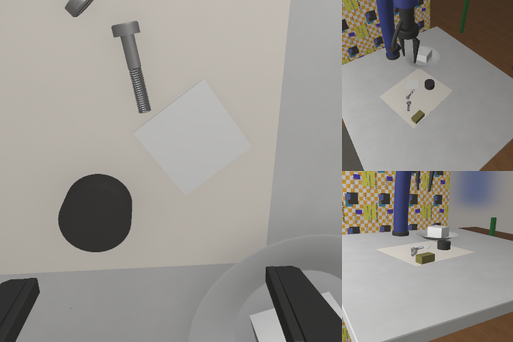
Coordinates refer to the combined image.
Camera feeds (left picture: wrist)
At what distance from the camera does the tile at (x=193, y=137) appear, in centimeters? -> approx. 31.7 cm
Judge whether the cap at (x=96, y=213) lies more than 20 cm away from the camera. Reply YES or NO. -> YES
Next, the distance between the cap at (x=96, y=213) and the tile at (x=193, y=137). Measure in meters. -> approx. 0.095 m
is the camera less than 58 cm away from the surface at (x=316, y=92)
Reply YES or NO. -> YES
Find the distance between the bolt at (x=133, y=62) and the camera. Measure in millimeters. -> approx. 282 mm
